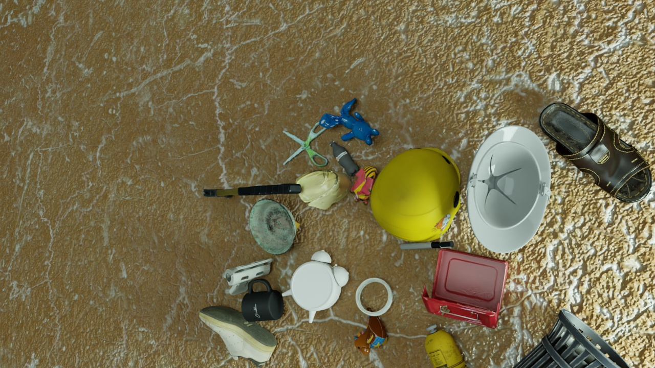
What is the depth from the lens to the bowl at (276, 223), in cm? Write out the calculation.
Edges: (273, 199), (273, 254)
Actual size across the line of sight ≈ 14.9 cm
Size in pixels = 254 - 199 = 55 px
Focal length ≈ 470 px
Distance = focal length * actual size / size in pixels = 470 * 14.9 / 55 = 127.3 cm
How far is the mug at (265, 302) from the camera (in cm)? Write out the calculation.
Edges: (260, 278), (260, 321)
Actual size across the line of sight ≈ 11.5 cm
Size in pixels = 321 - 278 = 43 px
Distance = focal length * actual size / size in pixels = 470 * 11.5 / 43 = 125.7 cm
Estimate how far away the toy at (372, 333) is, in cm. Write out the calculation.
Edges: (355, 345), (384, 325)
Actual size across the line of sight ≈ 8.8 cm
Size in pixels = sqrt((384 - 355)^2 + (345 - 325)^2) = 35 px
Distance = focal length * actual size / size in pixels = 470 * 8.8 / 35 = 118.2 cm
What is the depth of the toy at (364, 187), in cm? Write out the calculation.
Edges: (369, 165), (356, 201)
Actual size across the line of sight ≈ 9.7 cm
Size in pixels = sqrt((369 - 356)^2 + (201 - 165)^2) = 38 px
Distance = focal length * actual size / size in pixels = 470 * 9.7 / 38 = 120.0 cm
